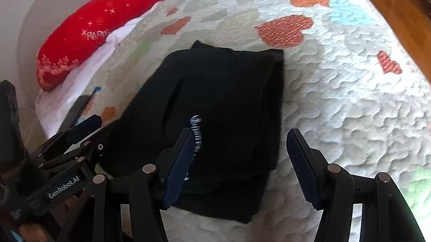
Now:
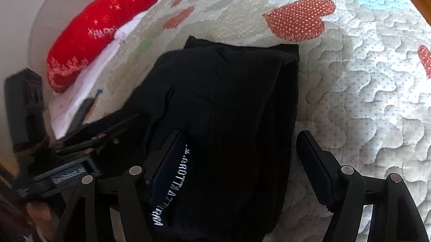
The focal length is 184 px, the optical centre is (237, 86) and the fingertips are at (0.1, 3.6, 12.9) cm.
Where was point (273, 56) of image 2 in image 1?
[268, 55]
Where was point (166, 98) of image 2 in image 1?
[175, 92]
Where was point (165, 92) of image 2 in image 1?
[175, 86]
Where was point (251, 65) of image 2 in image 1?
[253, 62]
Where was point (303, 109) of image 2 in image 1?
[287, 94]
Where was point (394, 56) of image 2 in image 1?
[356, 58]
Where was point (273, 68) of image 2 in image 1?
[269, 62]
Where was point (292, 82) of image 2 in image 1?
[279, 76]
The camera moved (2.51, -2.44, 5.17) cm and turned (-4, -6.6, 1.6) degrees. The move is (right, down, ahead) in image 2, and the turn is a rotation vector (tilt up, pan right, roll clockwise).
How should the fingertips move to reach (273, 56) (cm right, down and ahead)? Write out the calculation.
Match in image 1: (268, 55)
Lens distortion: small
With the camera's turn undone = (268, 55) rotated by (4, 6.6, -1.6) degrees = (290, 39)
Parallax in x = 290 - 273 = 17 px
Pixels from centre = 290 - 237 = 53 px
Depth = (focal length * move right - pixels from centre * move ahead) / parallax = (184 * 2.51 - 53 * 5.17) / 17 = (461.84 - 274.01) / 17 = 187.83 / 17 = 11.0 cm
Right of the camera = (x - centre x) * depth / focal length = (273 - 237) * 11.0 / 184 = 2.2 cm
Down from the camera = (y - centre y) * depth / focal length = (56 - 86) * 11.0 / 184 = -1.8 cm
Offset = (right, down, depth) - fingertips = (2.2, -1.8, 11.0) - (0.1, 3.6, 12.9) = (2.1, -5.4, -1.9) cm
Is that point where the fingertips would close? no
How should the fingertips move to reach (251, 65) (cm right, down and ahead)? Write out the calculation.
Match in image 1: (253, 62)
Lens distortion: small
With the camera's turn undone = (253, 62) rotated by (4, 6.6, -1.6) degrees = (274, 48)
Parallax in x = 274 - 251 = 23 px
Pixels from centre = 274 - 237 = 37 px
Depth = (focal length * move right - pixels from centre * move ahead) / parallax = (184 * 2.51 - 37 * 5.17) / 23 = (461.84 - 191.29) / 23 = 270.55 / 23 = 11.8 cm
Right of the camera = (x - centre x) * depth / focal length = (251 - 237) * 11.8 / 184 = 0.9 cm
Down from the camera = (y - centre y) * depth / focal length = (65 - 86) * 11.8 / 184 = -1.3 cm
Offset = (right, down, depth) - fingertips = (0.9, -1.3, 11.8) - (0.1, 3.6, 12.9) = (0.8, -4.9, -1.1) cm
Is that point where the fingertips would close? no
